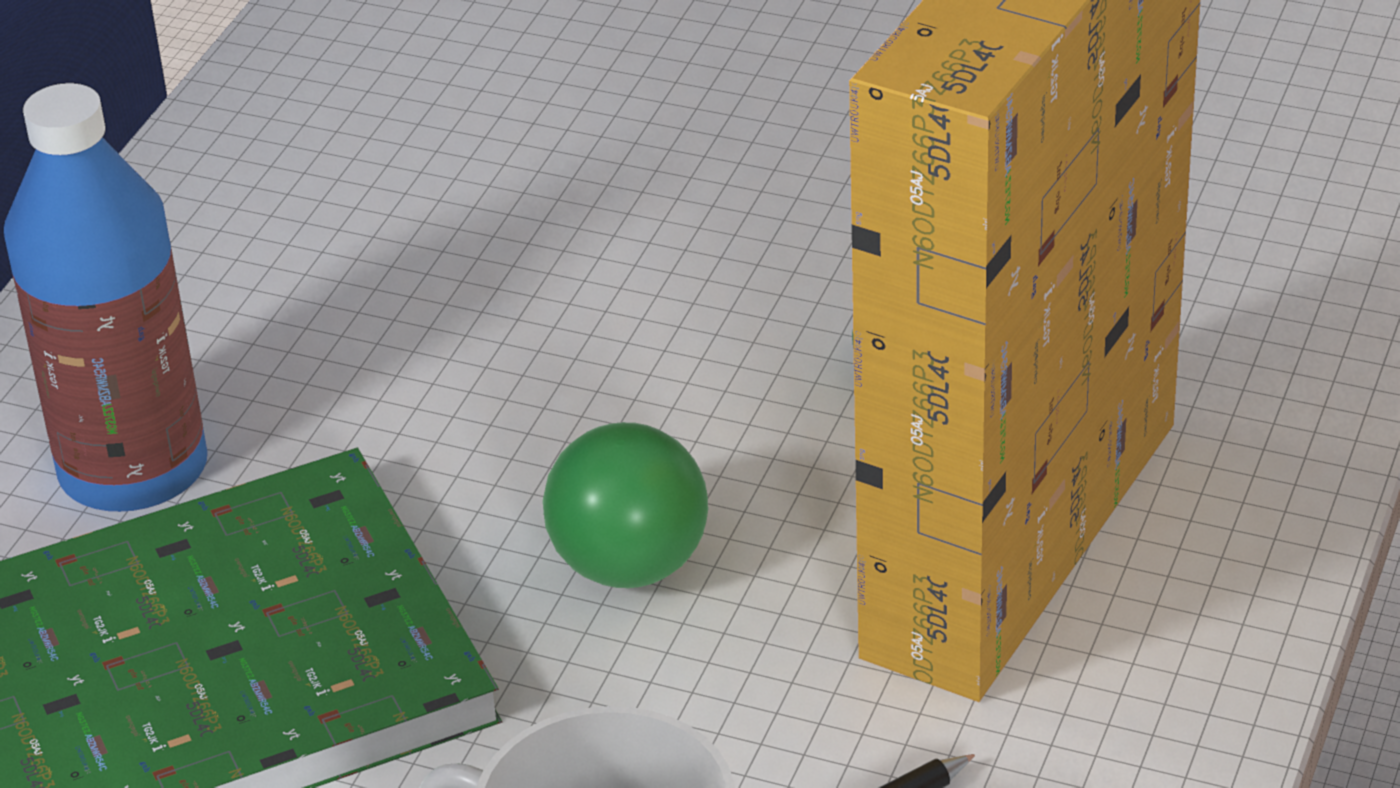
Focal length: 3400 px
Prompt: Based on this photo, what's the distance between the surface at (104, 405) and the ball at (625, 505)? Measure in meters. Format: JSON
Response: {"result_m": 0.2}

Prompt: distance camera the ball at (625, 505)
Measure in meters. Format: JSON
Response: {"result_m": 1.3}

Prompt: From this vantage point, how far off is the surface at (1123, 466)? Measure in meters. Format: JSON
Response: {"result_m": 1.4}

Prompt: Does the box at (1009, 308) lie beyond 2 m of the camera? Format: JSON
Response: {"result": false}

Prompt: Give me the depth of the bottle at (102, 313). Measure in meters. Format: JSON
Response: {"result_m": 1.4}

